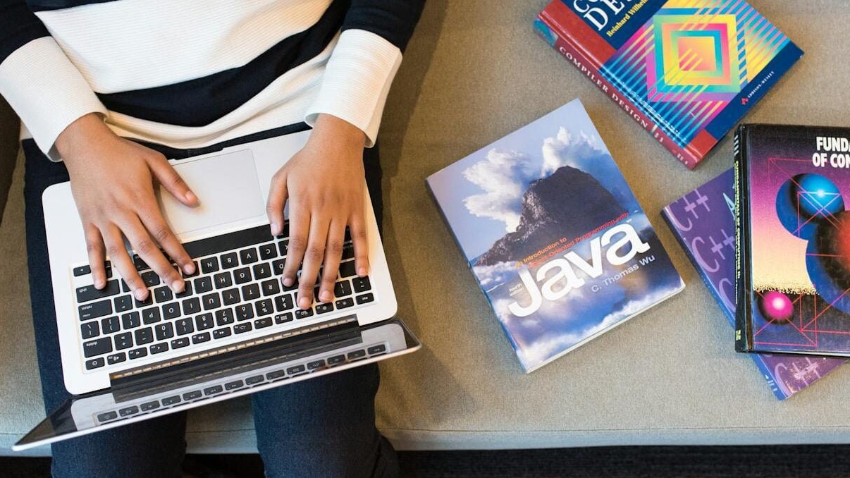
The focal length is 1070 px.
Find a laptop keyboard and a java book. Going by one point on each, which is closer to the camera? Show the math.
Laptop keyboard: at (204, 299), depth: about 104.6 cm
Java book: at (554, 235), depth: about 117.1 cm
Depths: 104.6 < 117.1
Closer to the camera: laptop keyboard
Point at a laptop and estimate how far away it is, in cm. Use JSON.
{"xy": [210, 309], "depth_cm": 104.4}
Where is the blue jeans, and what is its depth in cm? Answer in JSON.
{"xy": [154, 450], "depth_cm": 112.1}
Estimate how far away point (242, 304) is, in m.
1.048
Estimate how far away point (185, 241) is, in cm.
106.6
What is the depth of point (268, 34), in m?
1.103
